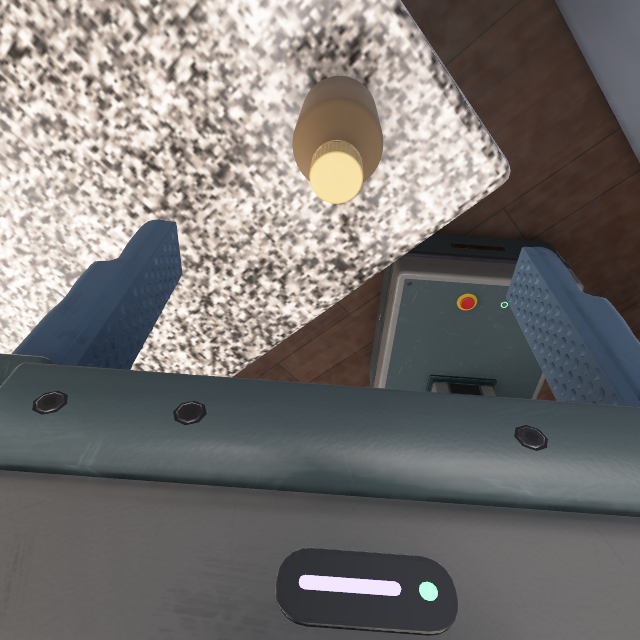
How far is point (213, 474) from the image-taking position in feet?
0.21

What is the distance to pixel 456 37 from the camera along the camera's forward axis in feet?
3.55

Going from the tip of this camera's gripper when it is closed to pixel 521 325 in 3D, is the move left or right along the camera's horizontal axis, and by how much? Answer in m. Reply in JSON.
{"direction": "right", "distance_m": 0.054}

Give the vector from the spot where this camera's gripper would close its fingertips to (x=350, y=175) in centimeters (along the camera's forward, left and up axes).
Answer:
(6.9, -0.6, 4.9)

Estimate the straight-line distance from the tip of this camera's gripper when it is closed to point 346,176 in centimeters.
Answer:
8.5

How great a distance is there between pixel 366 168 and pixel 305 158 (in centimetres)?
3.3

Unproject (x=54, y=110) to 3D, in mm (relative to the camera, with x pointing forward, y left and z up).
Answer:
(345, 188, 148)

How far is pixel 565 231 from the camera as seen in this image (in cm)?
133.4

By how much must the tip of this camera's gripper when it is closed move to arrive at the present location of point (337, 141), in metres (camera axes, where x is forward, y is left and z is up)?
(0.078, 0.000, 0.068)

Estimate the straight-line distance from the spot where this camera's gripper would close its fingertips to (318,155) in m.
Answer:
0.09

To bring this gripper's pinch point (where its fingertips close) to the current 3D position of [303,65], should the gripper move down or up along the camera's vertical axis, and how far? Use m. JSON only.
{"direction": "up", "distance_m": 0.148}

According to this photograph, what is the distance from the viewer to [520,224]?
1328 mm

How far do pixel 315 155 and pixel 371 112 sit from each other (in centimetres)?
5.4

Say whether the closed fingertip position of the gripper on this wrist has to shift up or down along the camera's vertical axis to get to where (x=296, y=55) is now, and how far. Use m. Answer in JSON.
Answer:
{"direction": "up", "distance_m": 0.153}

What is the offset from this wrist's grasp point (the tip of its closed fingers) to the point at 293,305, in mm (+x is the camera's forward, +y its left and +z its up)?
(269, 32, -7)

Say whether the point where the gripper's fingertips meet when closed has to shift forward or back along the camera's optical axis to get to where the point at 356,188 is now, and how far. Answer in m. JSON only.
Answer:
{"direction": "forward", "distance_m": 0.072}

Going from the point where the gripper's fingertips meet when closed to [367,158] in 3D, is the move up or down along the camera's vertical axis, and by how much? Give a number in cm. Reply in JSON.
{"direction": "up", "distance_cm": 6.6}

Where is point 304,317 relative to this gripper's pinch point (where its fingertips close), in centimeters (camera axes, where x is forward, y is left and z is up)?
(27.6, 2.3, -1.8)

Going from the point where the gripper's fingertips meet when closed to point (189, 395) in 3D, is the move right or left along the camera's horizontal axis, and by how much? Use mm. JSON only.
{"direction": "left", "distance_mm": 29}

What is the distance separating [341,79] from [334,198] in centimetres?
11.7
